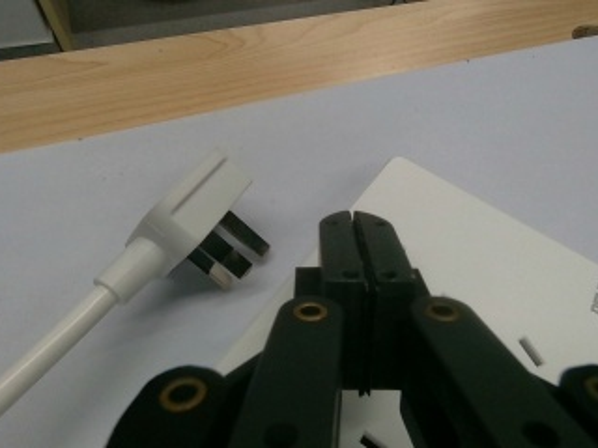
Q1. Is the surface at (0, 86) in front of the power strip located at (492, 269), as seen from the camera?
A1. no

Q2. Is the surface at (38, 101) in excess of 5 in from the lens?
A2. yes

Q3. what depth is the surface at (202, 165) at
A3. 4.8 in

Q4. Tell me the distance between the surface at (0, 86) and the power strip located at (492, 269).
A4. 10.1 in

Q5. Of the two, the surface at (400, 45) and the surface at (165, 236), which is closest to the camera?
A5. the surface at (165, 236)

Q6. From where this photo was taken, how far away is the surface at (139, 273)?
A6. 4.5 in

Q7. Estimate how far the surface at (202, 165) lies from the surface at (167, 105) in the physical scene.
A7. 4.7 in

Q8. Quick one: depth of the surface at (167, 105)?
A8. 8.8 in

